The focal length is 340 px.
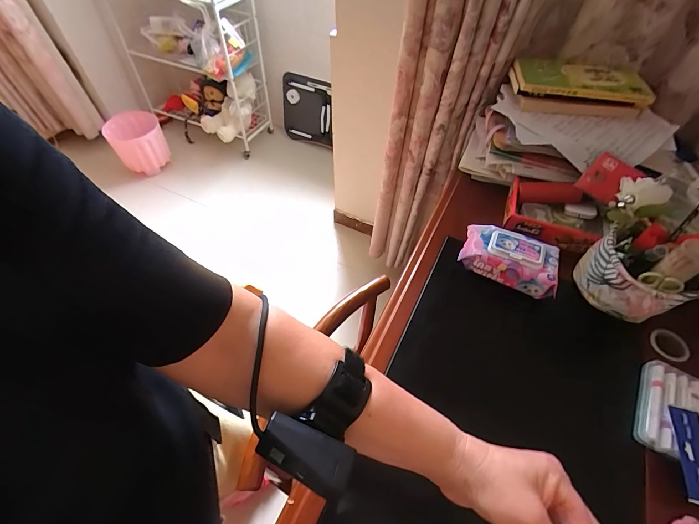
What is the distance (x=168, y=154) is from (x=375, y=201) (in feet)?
3.74

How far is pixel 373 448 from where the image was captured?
282 mm

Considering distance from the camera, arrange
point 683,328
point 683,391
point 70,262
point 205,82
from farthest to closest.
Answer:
1. point 205,82
2. point 683,328
3. point 683,391
4. point 70,262

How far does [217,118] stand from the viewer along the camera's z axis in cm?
167.2

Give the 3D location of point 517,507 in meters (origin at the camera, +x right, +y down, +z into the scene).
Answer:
(0.121, 0.178, 0.247)

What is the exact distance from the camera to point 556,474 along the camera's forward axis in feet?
0.87

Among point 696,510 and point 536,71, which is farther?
point 536,71

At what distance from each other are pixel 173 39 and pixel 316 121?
70.2 centimetres

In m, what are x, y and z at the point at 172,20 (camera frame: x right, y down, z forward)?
(-0.747, -1.021, 1.440)

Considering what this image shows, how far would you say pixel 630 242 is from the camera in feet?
1.70

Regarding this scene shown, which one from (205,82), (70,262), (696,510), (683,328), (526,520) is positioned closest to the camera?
(70,262)

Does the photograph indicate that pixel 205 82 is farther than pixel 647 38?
Yes

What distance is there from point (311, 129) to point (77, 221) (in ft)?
5.82

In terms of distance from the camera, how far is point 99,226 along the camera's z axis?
0.20 meters

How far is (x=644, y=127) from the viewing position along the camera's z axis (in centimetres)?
62.1

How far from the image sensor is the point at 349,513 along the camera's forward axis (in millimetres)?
618

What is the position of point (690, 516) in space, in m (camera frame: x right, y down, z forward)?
(0.422, 0.315, 0.423)

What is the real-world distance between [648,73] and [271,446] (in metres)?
0.95

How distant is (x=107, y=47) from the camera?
1.49 metres

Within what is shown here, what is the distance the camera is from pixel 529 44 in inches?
28.05

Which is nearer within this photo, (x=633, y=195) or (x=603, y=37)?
(x=633, y=195)

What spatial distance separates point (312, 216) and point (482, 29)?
3.925ft

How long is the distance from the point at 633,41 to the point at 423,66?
39.5cm
